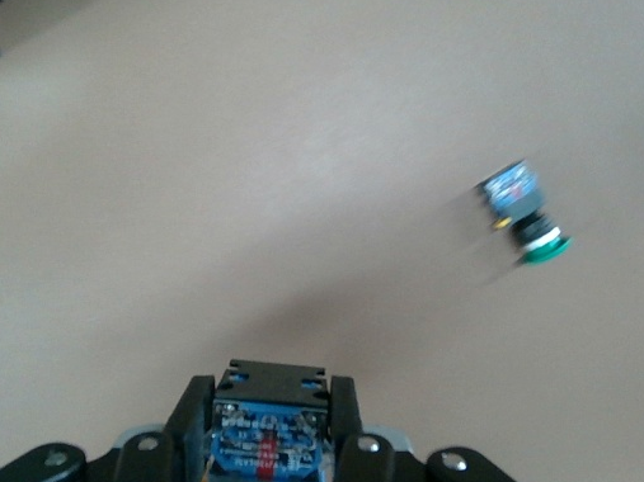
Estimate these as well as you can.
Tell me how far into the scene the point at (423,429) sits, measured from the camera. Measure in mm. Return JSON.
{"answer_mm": 431}
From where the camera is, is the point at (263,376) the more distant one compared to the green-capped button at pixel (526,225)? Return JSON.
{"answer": false}
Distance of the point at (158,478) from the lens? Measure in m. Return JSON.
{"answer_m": 0.105}
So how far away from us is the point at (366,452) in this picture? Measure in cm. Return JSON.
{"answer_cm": 11.5}
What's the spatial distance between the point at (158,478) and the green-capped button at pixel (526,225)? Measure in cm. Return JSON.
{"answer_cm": 35.1}
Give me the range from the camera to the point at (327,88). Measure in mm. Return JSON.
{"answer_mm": 405}
